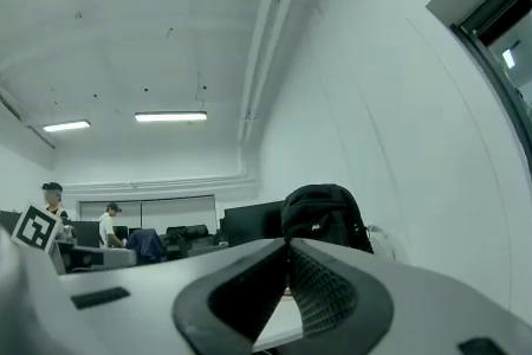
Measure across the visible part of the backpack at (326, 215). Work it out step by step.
Physical span ≈ 29.7 cm
Edge pixels: (282, 210), (360, 219)
Span in the image = √((360 − 282)² + (219 − 210)²) = 79 px
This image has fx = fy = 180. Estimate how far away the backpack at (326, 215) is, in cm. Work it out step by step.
Depth = focal length × physical span ÷ span in the image = 180 × 29.7 ÷ 79 = 67.7 cm
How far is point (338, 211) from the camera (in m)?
0.600
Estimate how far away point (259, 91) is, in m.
2.426
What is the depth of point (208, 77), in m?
2.650
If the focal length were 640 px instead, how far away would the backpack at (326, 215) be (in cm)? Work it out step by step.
Depth = focal length × physical span ÷ span in the image = 640 × 29.7 ÷ 79 = 240.6 cm
